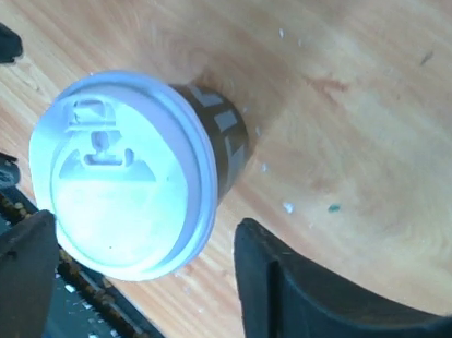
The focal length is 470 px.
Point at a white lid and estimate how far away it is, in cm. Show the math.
Position in the image: (121, 154)
Opposite edges: (75, 84), (176, 268)
Apparent span = √((176 − 75)² + (268 − 84)²) = 210 px
Physical span ≈ 8.4 cm
Depth = focal length × physical span ÷ apparent span = 470 × 8.4 ÷ 210 = 18.8 cm
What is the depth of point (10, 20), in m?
0.330
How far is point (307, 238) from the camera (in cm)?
26.7
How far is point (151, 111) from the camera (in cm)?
17.4
